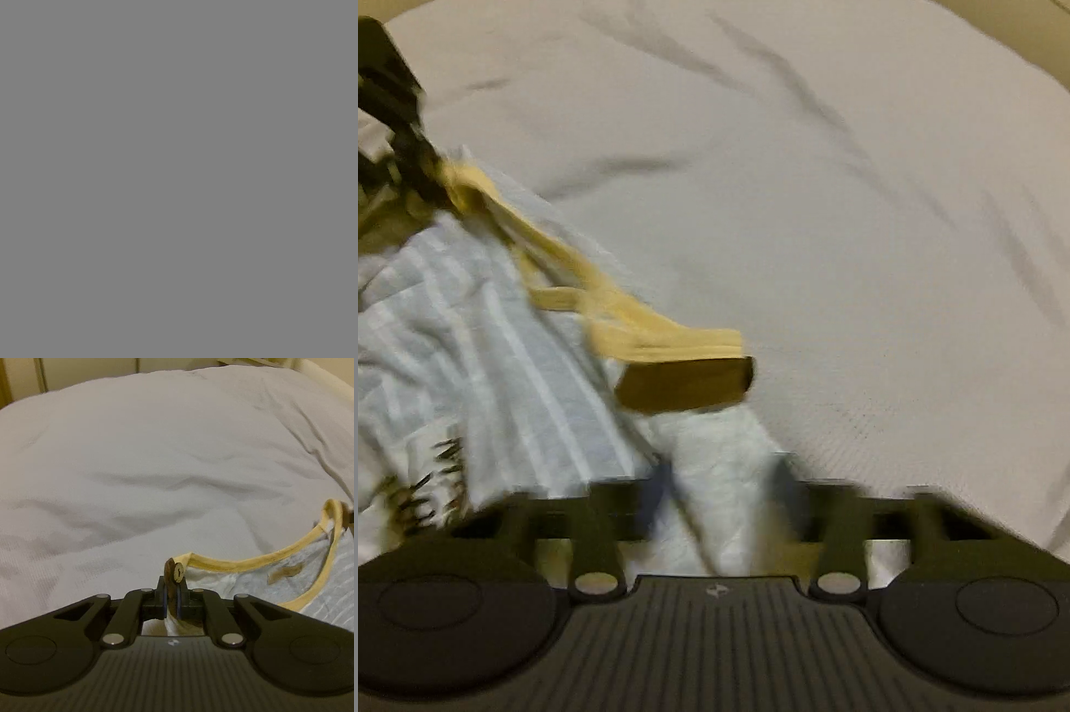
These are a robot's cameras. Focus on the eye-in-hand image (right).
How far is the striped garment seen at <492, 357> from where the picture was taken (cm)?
14.3 centimeters
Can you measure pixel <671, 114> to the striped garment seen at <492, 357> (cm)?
16.4 centimeters
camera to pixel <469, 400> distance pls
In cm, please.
13.7 centimeters
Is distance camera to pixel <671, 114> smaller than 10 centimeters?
no
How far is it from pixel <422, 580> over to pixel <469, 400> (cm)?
10.5 centimeters
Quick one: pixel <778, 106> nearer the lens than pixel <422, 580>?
no
